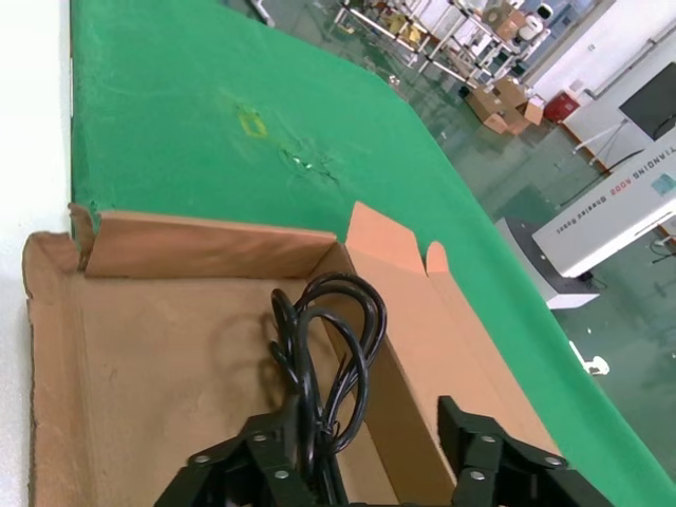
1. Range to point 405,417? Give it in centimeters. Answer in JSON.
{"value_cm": 28.2}
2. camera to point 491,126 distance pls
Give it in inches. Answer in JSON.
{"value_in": 177.8}
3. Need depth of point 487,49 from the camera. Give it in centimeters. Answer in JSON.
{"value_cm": 467.9}
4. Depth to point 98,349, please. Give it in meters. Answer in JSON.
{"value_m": 0.230}
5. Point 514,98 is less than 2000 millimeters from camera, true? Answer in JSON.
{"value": false}
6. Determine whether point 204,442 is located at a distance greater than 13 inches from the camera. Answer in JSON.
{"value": false}
